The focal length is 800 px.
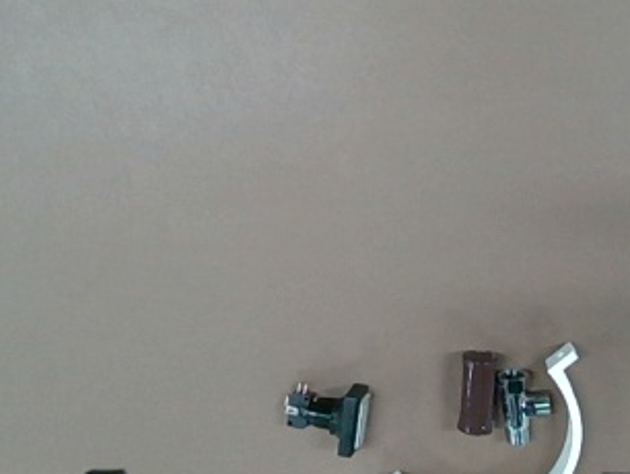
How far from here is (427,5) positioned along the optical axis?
0.595 metres

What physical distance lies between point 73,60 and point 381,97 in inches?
9.44

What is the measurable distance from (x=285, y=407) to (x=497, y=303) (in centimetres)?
19.1

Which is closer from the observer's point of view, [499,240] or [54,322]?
[499,240]

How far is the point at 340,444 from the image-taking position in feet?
2.066

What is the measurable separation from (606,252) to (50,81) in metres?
0.453

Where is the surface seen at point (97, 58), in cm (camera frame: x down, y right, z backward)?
(-13.7, -16.5, -63.5)

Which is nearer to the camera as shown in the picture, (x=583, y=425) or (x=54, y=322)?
(x=583, y=425)

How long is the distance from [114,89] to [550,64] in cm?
33.7

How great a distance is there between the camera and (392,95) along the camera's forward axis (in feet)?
1.998

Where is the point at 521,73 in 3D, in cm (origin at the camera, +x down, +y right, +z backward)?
(-12.5, 15.8, -59.3)

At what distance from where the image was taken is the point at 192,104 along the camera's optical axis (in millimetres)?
630

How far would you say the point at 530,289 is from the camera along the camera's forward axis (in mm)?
618

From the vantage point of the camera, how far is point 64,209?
0.657 metres

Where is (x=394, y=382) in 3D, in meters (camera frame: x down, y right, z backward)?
(0.117, 0.065, -0.645)

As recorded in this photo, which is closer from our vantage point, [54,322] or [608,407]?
[608,407]

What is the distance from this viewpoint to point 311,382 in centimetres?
65.4

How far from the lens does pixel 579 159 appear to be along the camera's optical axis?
1.959 ft

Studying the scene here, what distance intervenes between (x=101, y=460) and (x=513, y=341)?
0.353 metres

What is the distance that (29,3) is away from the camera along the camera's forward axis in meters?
0.635

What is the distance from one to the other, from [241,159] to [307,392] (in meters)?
0.193
